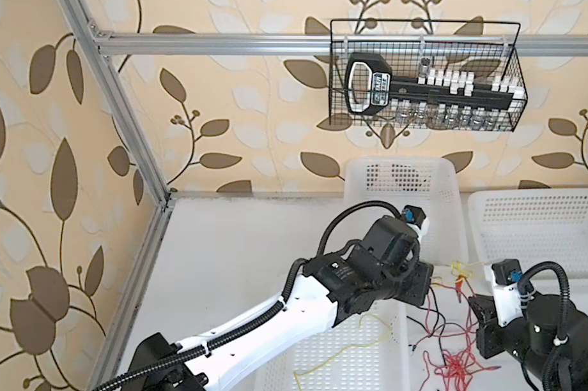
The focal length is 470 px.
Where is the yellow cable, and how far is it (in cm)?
(378, 341), 94.9 cm
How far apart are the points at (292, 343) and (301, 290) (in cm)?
6.2
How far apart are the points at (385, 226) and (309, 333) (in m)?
0.166
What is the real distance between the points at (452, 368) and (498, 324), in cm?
26.5
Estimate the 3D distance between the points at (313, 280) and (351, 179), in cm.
59.0
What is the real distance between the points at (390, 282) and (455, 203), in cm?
48.0
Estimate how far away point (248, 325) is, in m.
0.497
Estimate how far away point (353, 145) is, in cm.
114.1
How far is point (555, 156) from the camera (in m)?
1.161
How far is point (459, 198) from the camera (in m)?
1.081
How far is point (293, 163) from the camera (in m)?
1.189
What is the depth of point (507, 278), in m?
0.641
